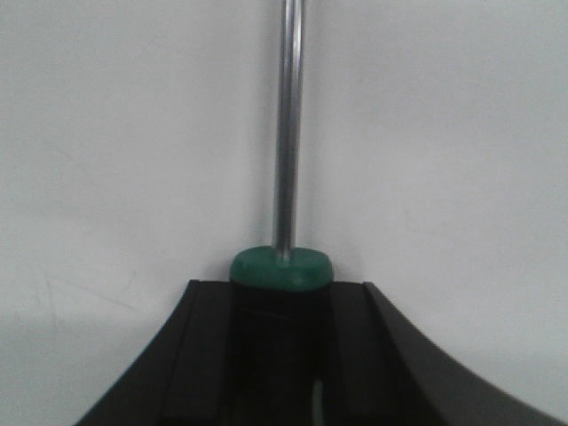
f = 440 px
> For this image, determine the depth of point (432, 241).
4.9 in
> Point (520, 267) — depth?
5.0 in
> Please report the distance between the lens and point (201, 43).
4.5 in
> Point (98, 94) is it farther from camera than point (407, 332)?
Yes
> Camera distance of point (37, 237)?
4.7 in
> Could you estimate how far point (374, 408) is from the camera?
2.8 in
